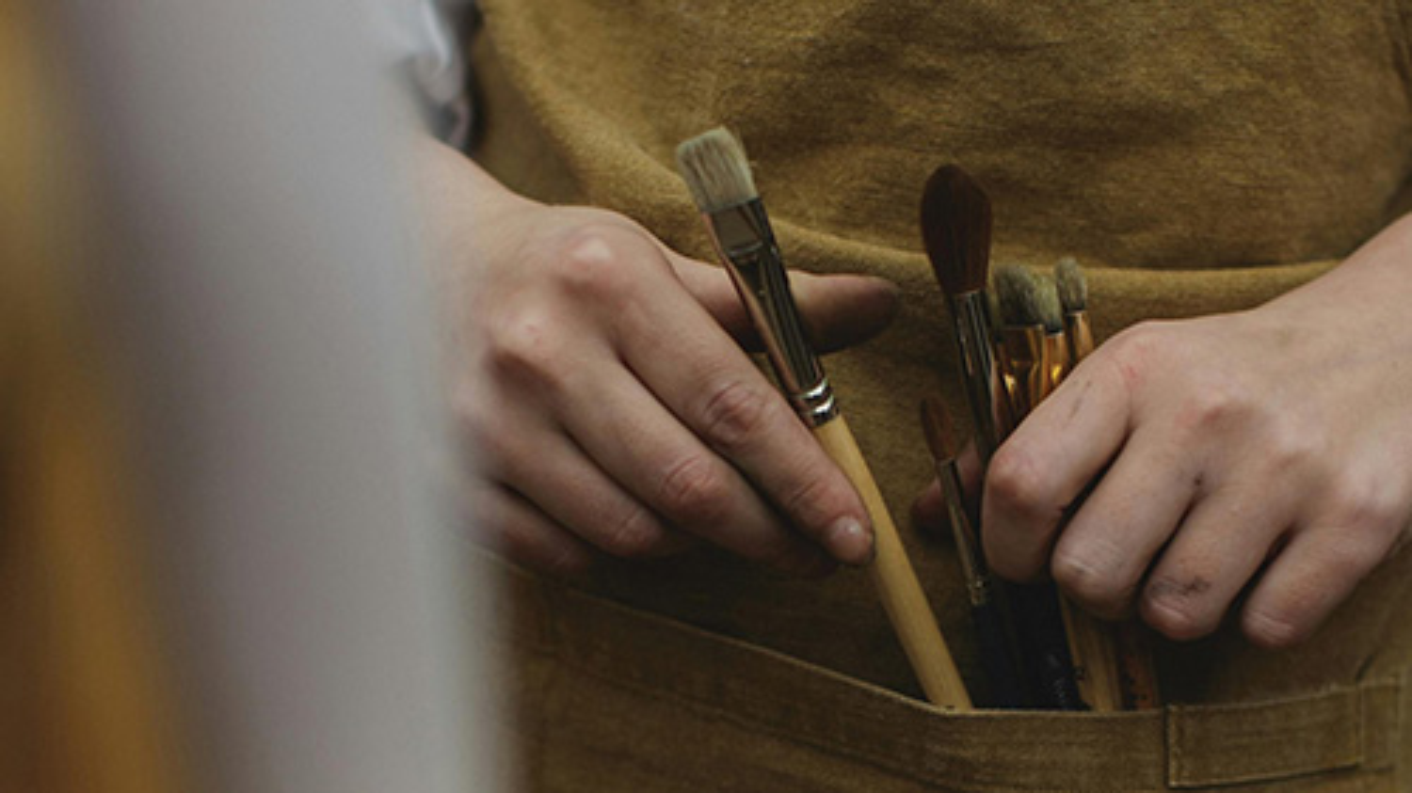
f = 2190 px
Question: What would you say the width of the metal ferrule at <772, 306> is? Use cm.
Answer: 1.5

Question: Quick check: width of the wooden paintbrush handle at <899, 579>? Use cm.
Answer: 1.3

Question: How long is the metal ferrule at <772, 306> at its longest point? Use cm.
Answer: 7.4

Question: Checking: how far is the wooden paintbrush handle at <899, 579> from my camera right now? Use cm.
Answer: 71.8

